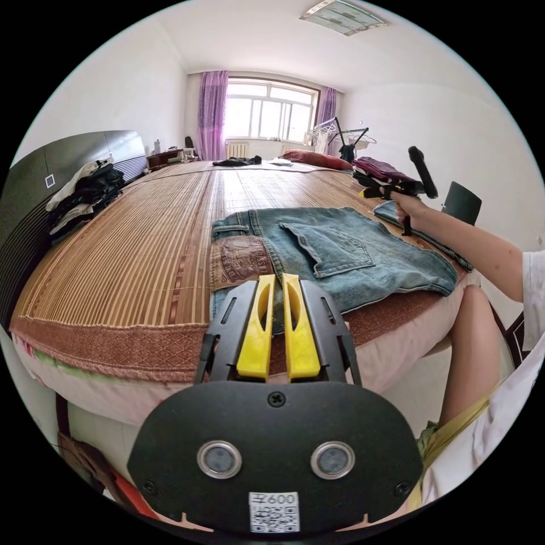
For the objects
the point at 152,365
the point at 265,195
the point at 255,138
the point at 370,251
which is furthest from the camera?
the point at 255,138

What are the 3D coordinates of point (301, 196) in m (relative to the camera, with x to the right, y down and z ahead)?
(0.106, -0.340, 0.620)

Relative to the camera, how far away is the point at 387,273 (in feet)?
0.827

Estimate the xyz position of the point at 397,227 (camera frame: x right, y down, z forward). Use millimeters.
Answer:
(496, -206, 525)

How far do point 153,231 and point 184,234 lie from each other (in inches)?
4.05

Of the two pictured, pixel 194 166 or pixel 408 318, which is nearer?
pixel 408 318

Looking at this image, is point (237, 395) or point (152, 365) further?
point (152, 365)

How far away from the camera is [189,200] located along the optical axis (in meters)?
0.509

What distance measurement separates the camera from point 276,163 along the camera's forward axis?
139.4 centimetres

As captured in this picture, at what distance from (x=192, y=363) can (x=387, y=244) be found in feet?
1.647

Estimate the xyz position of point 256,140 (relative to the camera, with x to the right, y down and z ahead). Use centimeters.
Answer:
(-50.8, -359.4, 329.3)

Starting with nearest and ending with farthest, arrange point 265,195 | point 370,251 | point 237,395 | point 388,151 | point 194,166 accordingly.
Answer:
1. point 237,395
2. point 370,251
3. point 265,195
4. point 194,166
5. point 388,151

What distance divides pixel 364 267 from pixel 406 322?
13.1cm

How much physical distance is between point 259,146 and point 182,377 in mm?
4862

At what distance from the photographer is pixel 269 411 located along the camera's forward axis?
0.043m

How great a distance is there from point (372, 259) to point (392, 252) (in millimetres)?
104

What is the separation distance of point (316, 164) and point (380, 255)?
1.570 m

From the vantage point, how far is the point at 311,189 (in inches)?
28.65

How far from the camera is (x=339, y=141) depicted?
8.327 ft

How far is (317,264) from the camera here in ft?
0.783

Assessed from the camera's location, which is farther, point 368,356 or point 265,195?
point 265,195

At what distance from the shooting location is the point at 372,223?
45.4 cm

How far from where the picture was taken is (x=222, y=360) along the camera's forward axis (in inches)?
2.53
